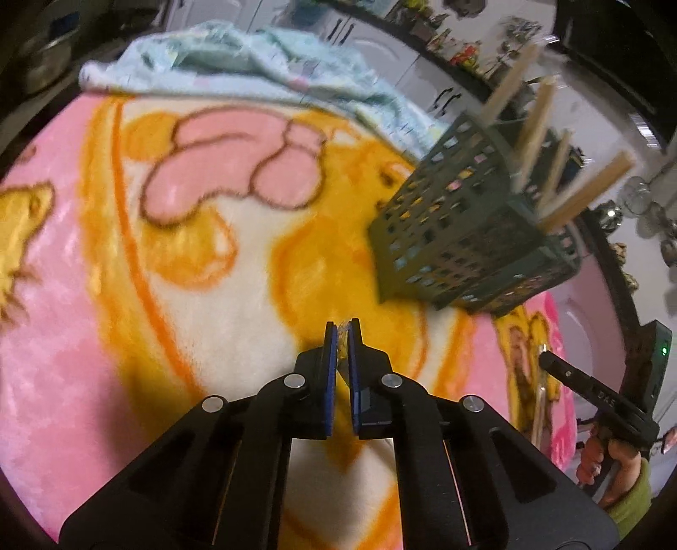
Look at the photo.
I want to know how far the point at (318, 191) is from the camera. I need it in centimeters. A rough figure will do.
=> 20 cm.
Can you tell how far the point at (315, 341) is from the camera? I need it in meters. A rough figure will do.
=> 0.14 m.
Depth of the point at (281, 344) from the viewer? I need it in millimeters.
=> 130 mm.
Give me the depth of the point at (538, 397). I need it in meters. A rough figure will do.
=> 0.22 m.
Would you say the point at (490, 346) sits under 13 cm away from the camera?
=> No.
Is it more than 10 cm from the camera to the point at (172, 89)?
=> Yes.
